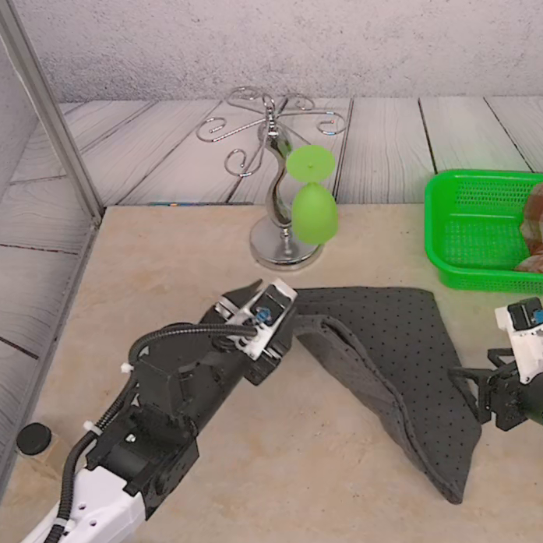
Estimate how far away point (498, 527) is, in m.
0.826
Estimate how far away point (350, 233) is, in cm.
120.8
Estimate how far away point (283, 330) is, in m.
0.691
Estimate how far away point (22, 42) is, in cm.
96.3
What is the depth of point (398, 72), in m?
1.046
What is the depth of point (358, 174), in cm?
121.5
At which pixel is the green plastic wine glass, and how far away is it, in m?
(314, 217), 1.003 m
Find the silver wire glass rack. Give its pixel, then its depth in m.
(274, 246), 1.167 m
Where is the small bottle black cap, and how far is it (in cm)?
(33, 438), 81.1 cm
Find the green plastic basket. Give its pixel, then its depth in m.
(474, 219), 1.202 m
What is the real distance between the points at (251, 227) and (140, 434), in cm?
66.2
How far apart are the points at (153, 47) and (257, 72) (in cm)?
17.8
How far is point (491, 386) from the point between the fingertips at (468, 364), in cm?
9.5
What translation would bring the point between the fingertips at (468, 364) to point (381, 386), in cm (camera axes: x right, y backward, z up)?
-11.3, -1.9, -3.4
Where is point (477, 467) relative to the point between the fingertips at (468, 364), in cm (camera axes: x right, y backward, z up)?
3.9, -11.9, -17.8
